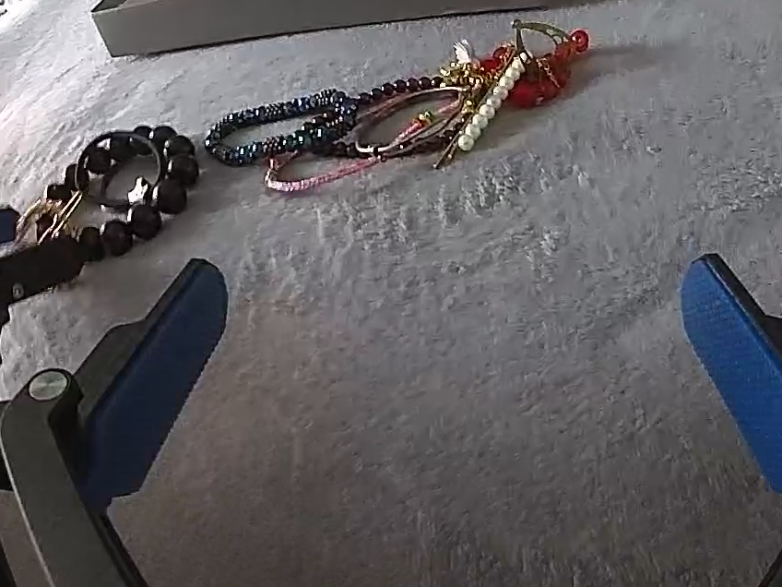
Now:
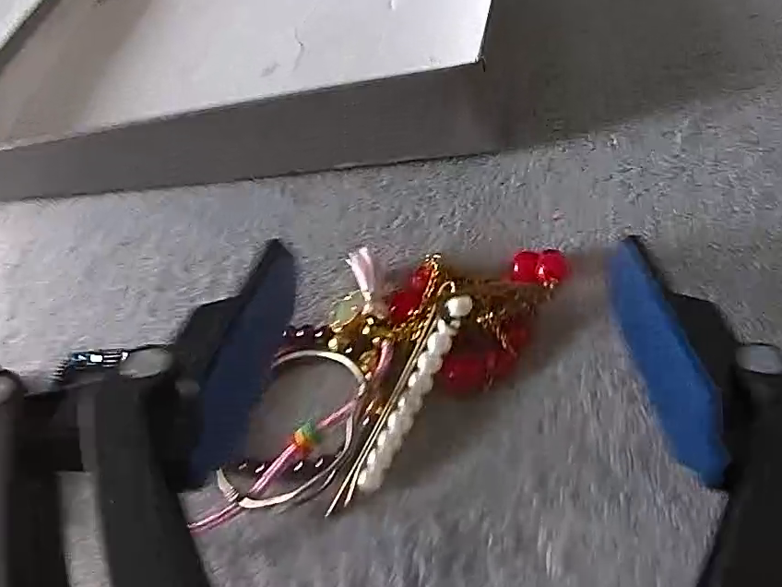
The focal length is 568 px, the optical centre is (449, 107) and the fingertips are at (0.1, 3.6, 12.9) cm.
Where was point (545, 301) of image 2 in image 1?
[577, 63]
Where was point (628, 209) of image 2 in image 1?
[628, 30]
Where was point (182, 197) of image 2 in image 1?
[325, 35]
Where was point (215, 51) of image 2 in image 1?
out of view
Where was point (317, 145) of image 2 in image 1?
out of view
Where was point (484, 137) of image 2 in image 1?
out of view
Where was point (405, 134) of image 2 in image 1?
out of view
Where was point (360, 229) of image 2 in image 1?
[457, 39]
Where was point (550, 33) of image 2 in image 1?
out of view
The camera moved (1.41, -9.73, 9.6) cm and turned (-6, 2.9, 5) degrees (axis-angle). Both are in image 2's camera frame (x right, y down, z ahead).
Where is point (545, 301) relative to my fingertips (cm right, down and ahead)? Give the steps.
Match in image 1: (577, 63)
Lens distortion: small
Corrected for the turn = (577, 63) rotated by (6, -2.9, -5) degrees = (542, -7)
Shift in y = -7 - 301 = -308 px
Pixels from centre = -7 - 107 = -114 px
Depth = (focal length · move down - pixels from centre · move ahead) / shift = (568 · (-9.73) - (-114) · 9.6) / (-308) = (-5526.64 - (-1094.4)) / (-308) = -4432.24 / (-308) = 14.4 cm
Right of the camera ≈ 2.6 cm
Down from the camera ≈ 5.2 cm
From the fingertips = (right, down, depth) - fingertips = (2.6, 5.2, 14.4) - (0.1, 3.6, 12.9) = (2.5, 1.6, 1.5) cm
Between the fingers? no
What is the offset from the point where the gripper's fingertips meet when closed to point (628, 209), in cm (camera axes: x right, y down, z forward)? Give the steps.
Match in image 1: (628, 30)
Lens distortion: small
Corrected for the turn = (628, 30) rotated by (6, -2.9, -5) degrees = (590, -44)
Shift in y = -44 - 209 = -253 px
Pixels from centre = -44 - 107 = -151 px
Depth = (focal length · move down - pixels from centre · move ahead) / shift = (568 · (-9.73) - (-151) · 9.6) / (-253) = (-5526.64 - (-1449.6)) / (-253) = -4077.04 / (-253) = 16.1 cm
Right of the camera ≈ 5.3 cm
Down from the camera ≈ 3.0 cm
From the fingertips = (right, down, depth) - fingertips = (5.3, 3.0, 16.1) - (0.1, 3.6, 12.9) = (5.2, -0.6, 3.2) cm
Between the fingers? no
